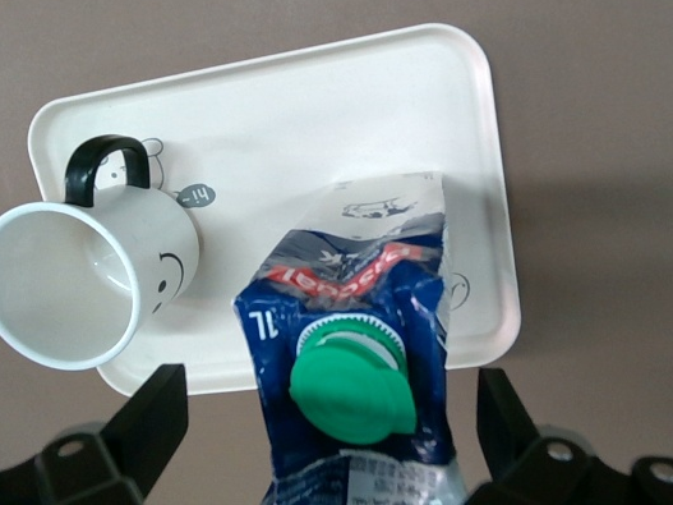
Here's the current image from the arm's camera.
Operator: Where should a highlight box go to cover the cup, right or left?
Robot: left
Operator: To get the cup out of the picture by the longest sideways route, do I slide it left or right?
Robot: right
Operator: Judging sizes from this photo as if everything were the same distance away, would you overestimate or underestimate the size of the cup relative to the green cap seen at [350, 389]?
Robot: underestimate
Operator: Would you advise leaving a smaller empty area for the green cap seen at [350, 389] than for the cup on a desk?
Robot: yes
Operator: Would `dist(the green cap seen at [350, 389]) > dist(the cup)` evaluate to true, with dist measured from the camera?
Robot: no
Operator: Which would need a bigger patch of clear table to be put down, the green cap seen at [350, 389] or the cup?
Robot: the cup
